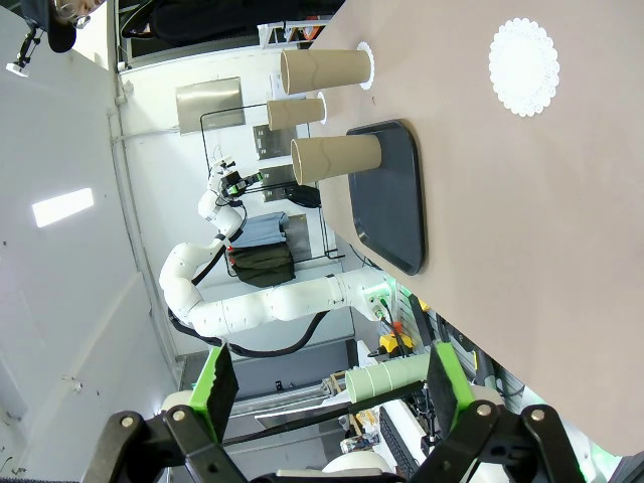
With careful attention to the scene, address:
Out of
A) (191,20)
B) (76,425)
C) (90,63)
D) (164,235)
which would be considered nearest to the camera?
(191,20)

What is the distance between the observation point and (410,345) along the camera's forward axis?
3.505 ft

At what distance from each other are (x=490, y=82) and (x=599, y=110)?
0.471 feet

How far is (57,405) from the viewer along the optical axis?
72.59 inches

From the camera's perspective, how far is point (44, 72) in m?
1.837

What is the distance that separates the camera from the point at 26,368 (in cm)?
159.0

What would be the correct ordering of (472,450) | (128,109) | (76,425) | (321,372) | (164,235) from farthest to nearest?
1. (321,372)
2. (164,235)
3. (128,109)
4. (76,425)
5. (472,450)

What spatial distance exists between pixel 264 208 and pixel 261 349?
6.000ft

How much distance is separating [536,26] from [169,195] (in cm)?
426.0

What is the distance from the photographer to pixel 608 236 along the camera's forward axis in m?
0.232

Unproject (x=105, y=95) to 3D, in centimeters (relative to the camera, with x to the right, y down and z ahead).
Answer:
(-229.4, -161.4, 304.8)

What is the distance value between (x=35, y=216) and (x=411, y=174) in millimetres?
2490

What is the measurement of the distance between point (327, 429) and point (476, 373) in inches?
119.72

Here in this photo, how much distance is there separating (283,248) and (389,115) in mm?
3799

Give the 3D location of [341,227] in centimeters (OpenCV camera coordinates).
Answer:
(4.3, -6.7, 106.1)

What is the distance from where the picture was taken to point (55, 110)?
210.1cm

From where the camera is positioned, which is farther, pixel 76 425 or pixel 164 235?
pixel 164 235

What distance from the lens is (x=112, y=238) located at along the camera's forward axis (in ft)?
10.726

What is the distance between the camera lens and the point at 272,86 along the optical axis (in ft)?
12.843

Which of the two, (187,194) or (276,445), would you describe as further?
(187,194)

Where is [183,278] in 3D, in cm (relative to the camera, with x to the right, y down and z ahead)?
(-45.5, 8.6, 109.9)

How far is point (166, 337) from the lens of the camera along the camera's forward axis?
4469 millimetres

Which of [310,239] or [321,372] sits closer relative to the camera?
[310,239]
